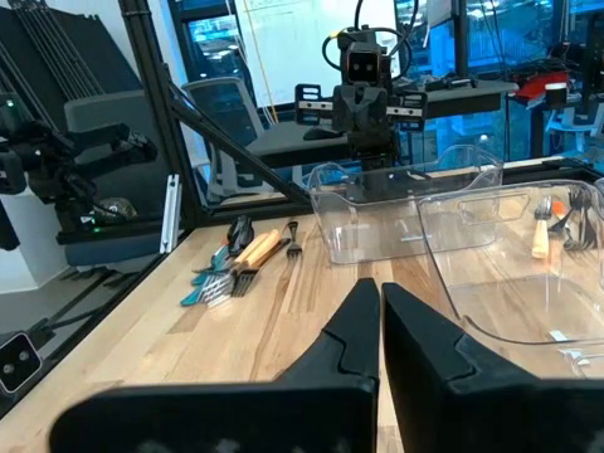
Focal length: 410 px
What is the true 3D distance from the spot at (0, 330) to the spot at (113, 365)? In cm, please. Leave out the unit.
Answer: 253.8
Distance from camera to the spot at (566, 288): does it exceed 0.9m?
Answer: No.
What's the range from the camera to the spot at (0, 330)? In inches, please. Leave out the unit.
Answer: 96.4
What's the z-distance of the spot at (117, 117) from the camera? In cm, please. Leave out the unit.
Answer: 202.8
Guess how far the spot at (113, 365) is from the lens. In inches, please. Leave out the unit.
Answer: 16.9
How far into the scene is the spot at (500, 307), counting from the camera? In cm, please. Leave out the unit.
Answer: 38.6
